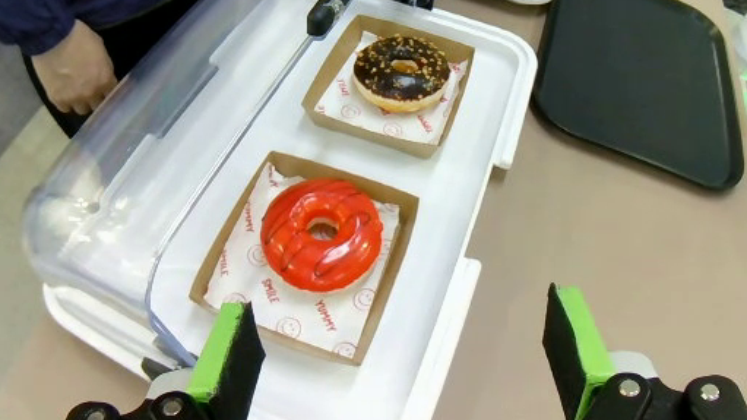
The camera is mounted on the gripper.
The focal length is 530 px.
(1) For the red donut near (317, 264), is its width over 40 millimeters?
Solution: yes
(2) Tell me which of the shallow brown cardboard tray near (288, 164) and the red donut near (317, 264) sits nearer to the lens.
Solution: the red donut
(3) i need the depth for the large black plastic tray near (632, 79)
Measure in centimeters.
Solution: around 56.4 centimeters
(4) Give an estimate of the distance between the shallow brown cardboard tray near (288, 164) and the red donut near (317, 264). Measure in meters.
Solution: around 0.099 meters
